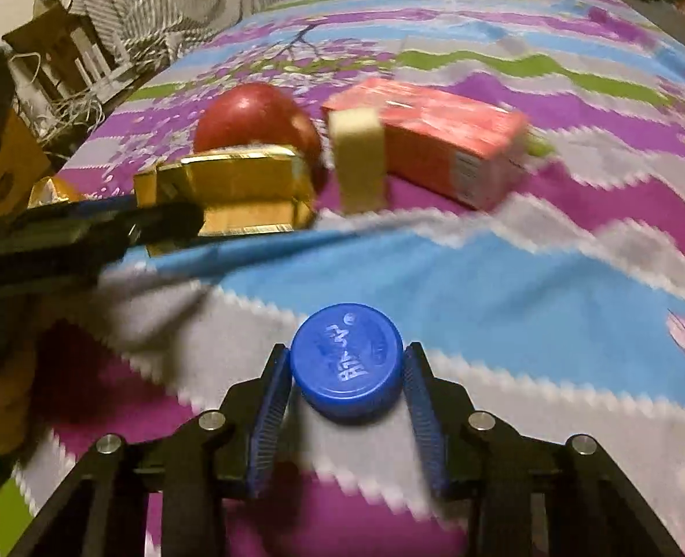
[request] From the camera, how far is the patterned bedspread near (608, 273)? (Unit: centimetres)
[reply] Approximately 13.5 centimetres
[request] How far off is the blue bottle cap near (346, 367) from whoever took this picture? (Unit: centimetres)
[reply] Approximately 11.7 centimetres
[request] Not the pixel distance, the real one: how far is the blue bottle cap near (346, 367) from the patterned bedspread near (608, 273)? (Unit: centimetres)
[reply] Approximately 13.0 centimetres
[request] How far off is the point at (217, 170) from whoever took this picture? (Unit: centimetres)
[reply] Approximately 16.7 centimetres
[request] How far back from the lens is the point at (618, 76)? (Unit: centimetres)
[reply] Approximately 24.4 centimetres
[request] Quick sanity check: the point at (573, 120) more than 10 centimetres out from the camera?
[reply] Yes
